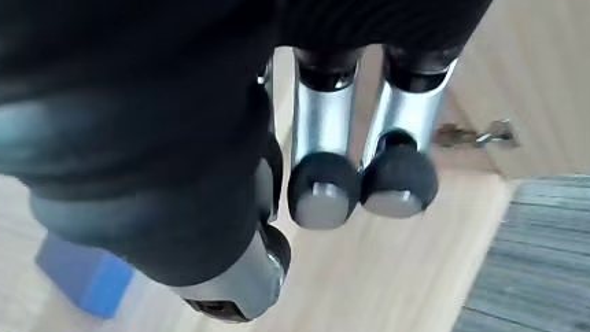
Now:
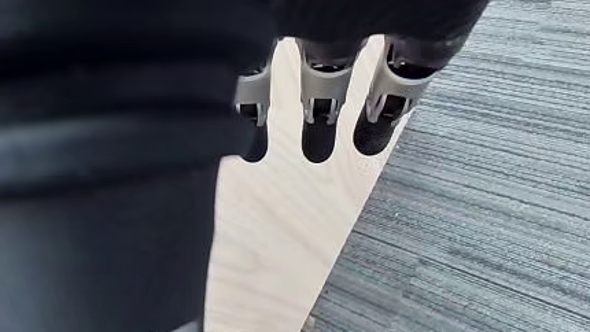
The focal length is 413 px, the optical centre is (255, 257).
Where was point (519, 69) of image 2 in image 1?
out of view
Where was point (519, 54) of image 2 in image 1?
out of view
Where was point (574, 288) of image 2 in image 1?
out of view
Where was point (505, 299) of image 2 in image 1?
out of view
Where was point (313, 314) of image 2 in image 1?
out of view
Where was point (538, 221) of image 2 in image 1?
out of view
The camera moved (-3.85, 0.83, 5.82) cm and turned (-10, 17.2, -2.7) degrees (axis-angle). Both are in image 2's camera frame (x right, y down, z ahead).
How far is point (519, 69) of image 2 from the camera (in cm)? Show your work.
In image 1: out of view, so can't triangulate
Depth by eye ≈ 60.3 cm
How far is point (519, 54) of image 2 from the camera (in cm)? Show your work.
In image 1: out of view, so can't triangulate
Depth by eye ≈ 61.0 cm
